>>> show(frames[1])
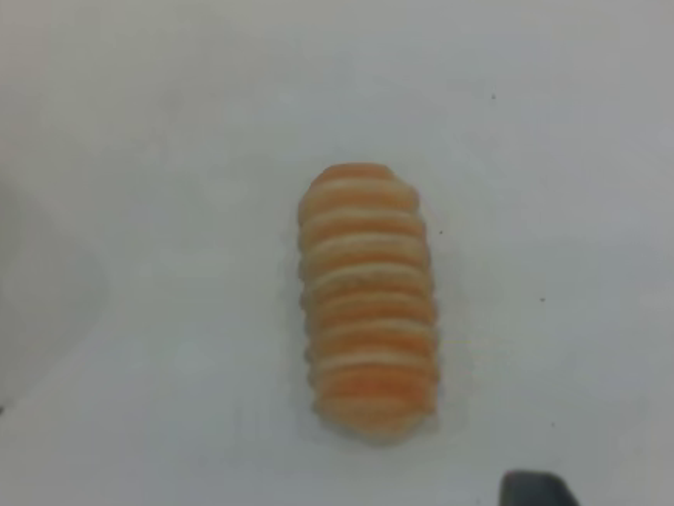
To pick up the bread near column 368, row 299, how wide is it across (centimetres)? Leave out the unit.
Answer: 6.3
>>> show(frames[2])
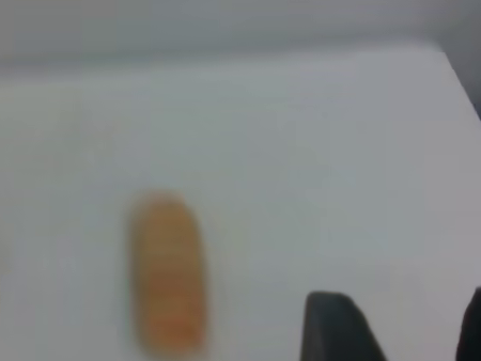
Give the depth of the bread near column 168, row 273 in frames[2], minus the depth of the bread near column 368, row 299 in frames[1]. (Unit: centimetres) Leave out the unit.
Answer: 8.8
